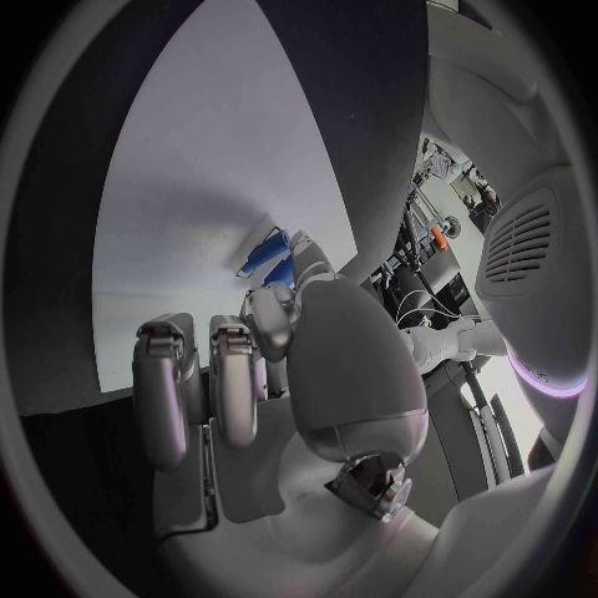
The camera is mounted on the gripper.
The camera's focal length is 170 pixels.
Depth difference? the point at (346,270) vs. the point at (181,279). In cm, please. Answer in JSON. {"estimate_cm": 30.6}
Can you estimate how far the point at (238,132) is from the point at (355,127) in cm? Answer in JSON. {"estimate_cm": 10.2}
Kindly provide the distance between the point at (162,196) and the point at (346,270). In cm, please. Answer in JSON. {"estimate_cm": 42.0}
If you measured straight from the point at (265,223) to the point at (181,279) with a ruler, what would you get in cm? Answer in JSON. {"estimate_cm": 8.6}
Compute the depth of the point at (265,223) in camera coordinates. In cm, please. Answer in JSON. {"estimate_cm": 14.1}
